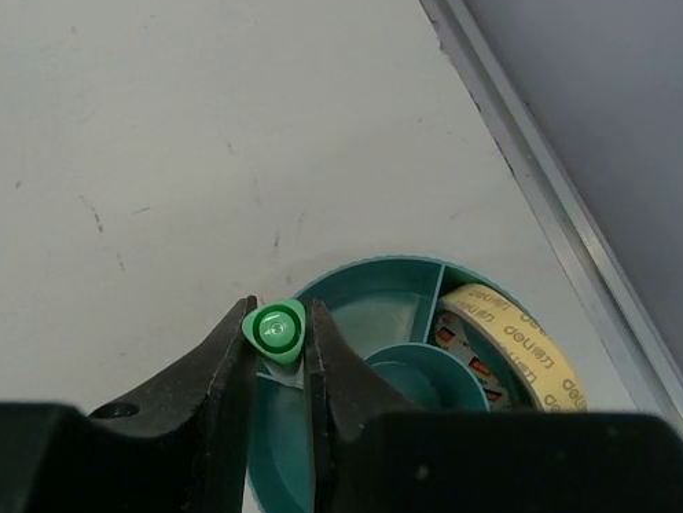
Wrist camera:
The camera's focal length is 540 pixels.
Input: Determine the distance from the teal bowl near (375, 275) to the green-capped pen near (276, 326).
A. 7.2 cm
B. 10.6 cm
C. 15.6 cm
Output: C.
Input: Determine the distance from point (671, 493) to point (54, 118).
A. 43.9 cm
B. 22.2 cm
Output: A.
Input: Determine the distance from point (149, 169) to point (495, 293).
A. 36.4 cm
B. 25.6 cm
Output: B.
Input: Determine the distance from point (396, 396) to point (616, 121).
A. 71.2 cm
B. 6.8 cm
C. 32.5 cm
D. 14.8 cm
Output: C.
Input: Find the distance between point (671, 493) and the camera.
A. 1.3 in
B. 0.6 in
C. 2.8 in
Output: A.
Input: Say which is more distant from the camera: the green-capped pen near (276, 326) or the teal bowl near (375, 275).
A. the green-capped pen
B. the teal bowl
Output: B.
